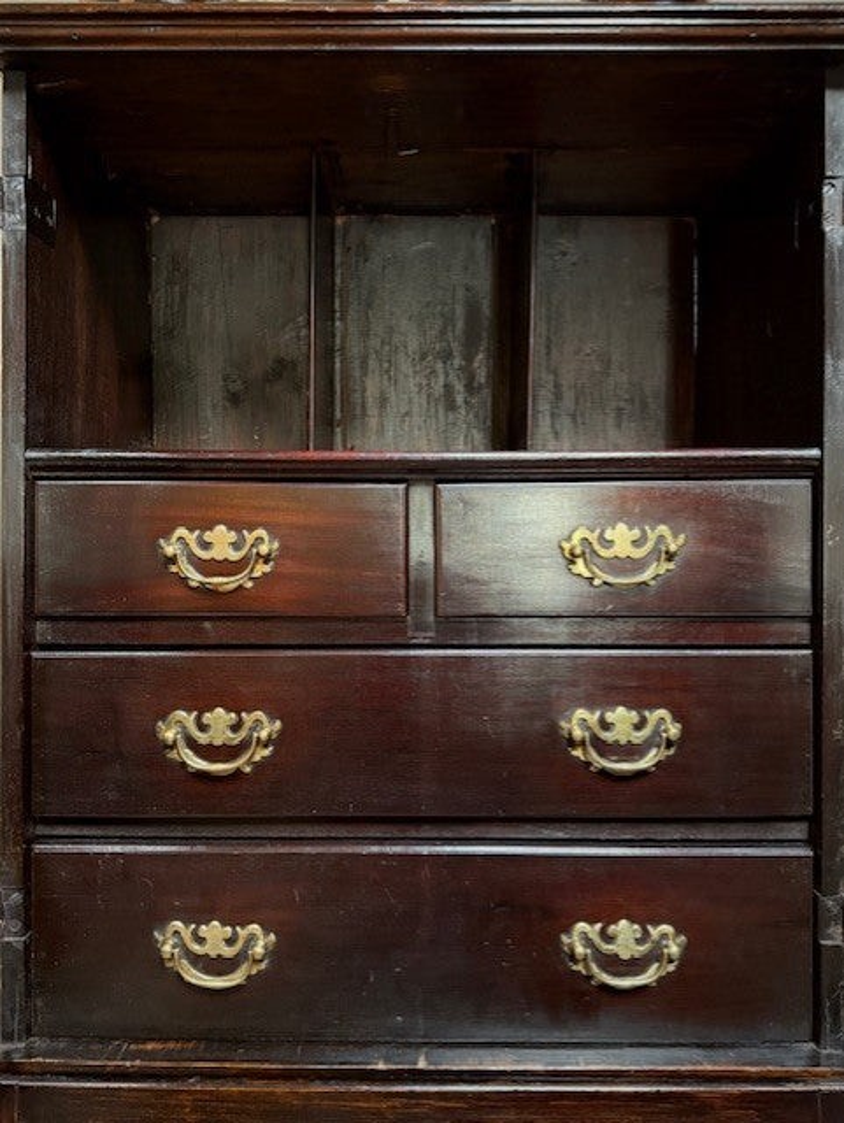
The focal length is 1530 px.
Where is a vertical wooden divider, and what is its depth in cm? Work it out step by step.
Location: (321, 306)
Edge pixels: (321, 151), (321, 446)
Size in the image = 446 - 151 = 295 px
Physical size ≈ 28.4 cm
Depth = focal length × physical size / size in the image = 1530 × 28.4 / 295 = 147.3 cm
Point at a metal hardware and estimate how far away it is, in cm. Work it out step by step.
Location: (622, 551)
Edge pixels: (564, 555), (681, 548)
Size in the image = √((681 - 564)² + (555 - 548)²) = 117 px
Physical size ≈ 9.1 cm
Depth = focal length × physical size / size in the image = 1530 × 9.1 / 117 = 119.0 cm
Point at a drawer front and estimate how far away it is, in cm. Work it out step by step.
Location: (422, 736)
Edge pixels: (32, 736), (811, 736)
Size in the image = 811 - 32 = 779 px
Physical size ≈ 60.6 cm
Depth = focal length × physical size / size in the image = 1530 × 60.6 / 779 = 119.0 cm
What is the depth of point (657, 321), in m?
1.541
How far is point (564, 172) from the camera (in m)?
1.427
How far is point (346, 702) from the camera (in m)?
1.194
